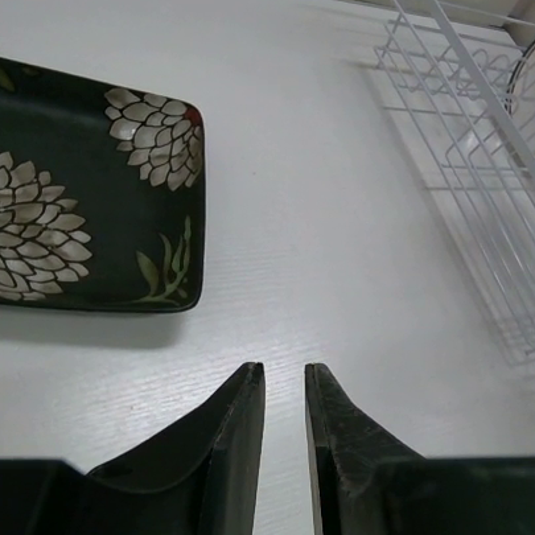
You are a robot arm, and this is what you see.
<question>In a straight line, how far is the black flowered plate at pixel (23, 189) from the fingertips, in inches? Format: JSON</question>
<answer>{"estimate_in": 10.6}</answer>
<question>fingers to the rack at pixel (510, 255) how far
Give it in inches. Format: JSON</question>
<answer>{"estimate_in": 16.8}</answer>
